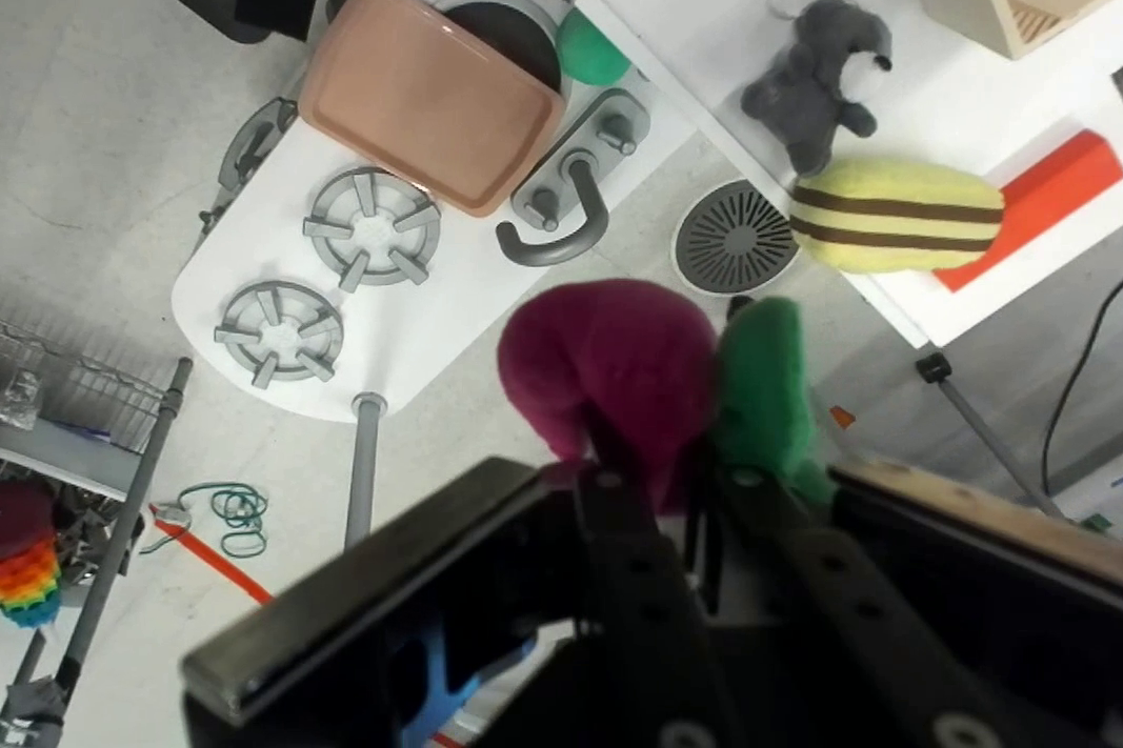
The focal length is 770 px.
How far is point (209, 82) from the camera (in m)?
1.149
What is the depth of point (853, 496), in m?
0.122
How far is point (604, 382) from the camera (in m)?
0.145
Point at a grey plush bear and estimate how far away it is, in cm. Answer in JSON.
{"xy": [793, 99], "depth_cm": 32.7}
